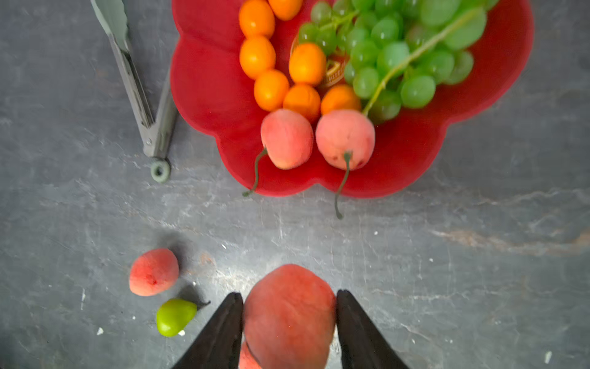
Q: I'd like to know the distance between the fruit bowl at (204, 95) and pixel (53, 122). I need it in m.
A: 0.264 m
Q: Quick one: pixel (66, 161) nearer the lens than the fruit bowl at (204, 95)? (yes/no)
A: no
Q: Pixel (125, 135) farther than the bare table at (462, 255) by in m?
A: 0.083 m
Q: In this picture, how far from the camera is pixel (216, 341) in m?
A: 0.065 m
